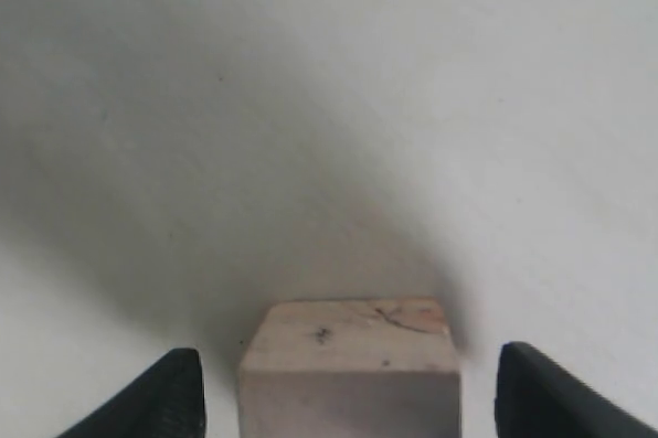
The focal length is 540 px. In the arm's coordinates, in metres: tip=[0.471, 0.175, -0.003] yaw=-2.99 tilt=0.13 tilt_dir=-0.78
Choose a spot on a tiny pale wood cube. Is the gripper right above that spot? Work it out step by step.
Tiny pale wood cube: pixel (350, 405)
Where the gripper would land: (350, 388)
Gap right in the picture: about 0.001 m
Gap up in the picture: about 0.008 m (as if seen from straight overhead; perspective puts the point's pixel below the landing spot)
Picture right, in the arm's axes = (cos(yaw), sin(yaw)) = (cos(-2.99), sin(-2.99)) = (-0.989, -0.151)
Picture up, in the arm's axes = (-sin(yaw), cos(yaw)) = (0.151, -0.989)
Move = gap right * picture right + gap up * picture up = 0.001 * (-0.989, -0.151) + 0.008 * (0.151, -0.989) = (0.000, -0.008) m
Goal = tip + move = (0.471, 0.175) + (0.000, -0.008) = (0.471, 0.167) m
Distance to move = sqrt(0.000^2 + (-0.008)^2) = 0.008 m
Lined up (within 0.02 m)? 0.008 < 0.02, so yes
